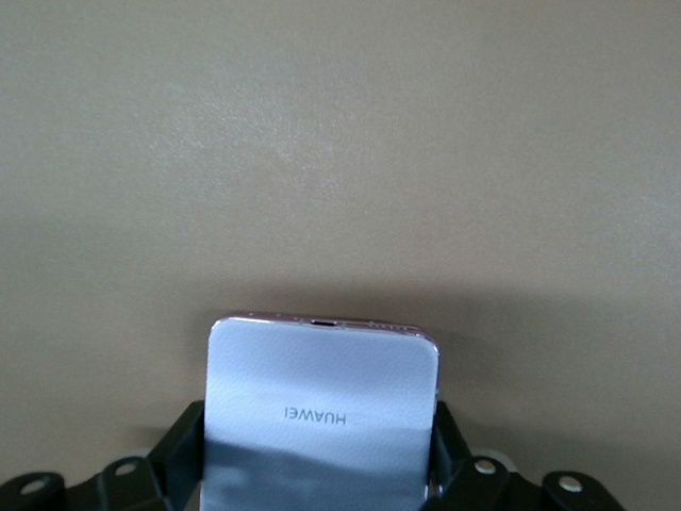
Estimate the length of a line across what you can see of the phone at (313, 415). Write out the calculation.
Real size ≈ 7.1 cm
Endpoints: (206, 410), (432, 421)
Size in the image = √((432 − 206)² + (421 − 410)²) = 226 px
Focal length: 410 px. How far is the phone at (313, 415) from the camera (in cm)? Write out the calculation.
Distance from the camera = focal length × real size / size in the image = 410 × 7.1 / 226 = 12.9 cm
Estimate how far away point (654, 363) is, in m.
0.14
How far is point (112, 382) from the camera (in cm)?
14.8
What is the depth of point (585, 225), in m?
0.14
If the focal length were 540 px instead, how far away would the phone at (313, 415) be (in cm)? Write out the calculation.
Distance from the camera = focal length × real size / size in the image = 540 × 7.1 / 226 = 17.0 cm
